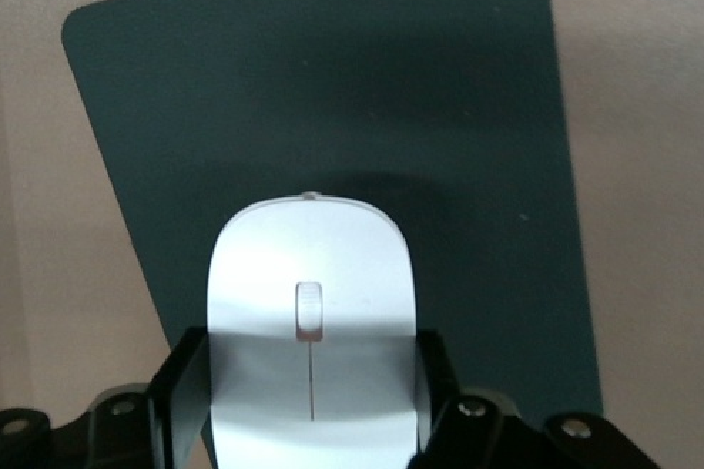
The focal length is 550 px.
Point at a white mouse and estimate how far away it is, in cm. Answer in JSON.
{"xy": [311, 285], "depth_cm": 14.3}
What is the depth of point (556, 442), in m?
0.10
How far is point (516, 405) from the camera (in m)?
0.22
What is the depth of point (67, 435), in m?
0.11
